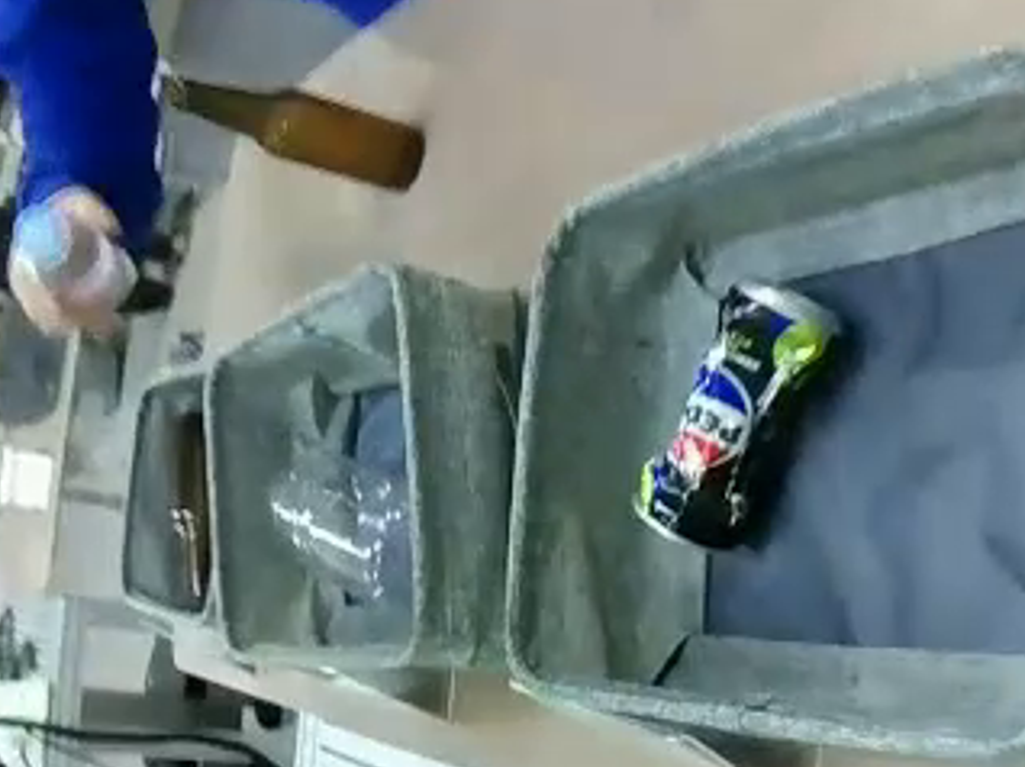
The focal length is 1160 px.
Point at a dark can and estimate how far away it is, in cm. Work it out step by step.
Position in the image: (736, 410)
Edges: (682, 539), (792, 295)
Span in the image = sqrt((792 - 682)^2 + (539 - 295)^2) = 268 px
Real span: about 11.3 cm
Depth = focal length * real span / span in the image = 1160 * 11.3 / 268 = 48.9 cm
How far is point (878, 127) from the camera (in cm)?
38.5
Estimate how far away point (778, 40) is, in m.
0.533
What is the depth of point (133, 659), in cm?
321.1
